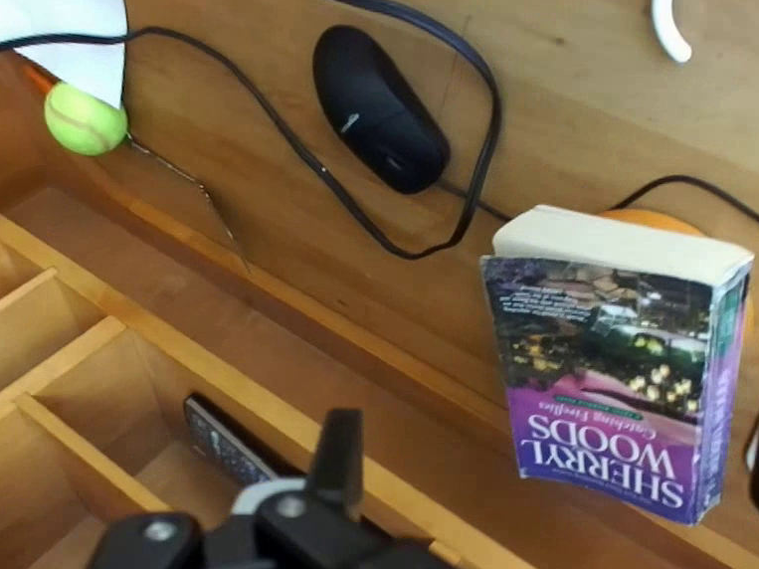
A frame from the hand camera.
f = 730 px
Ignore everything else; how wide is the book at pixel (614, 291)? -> ~11.3 cm.
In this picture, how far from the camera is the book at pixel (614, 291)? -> ~31.6 cm.
